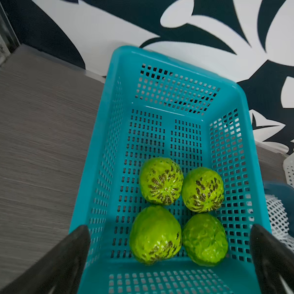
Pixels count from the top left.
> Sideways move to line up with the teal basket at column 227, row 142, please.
Right by 12.4 centimetres.
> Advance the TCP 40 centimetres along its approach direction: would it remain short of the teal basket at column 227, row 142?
Nope.
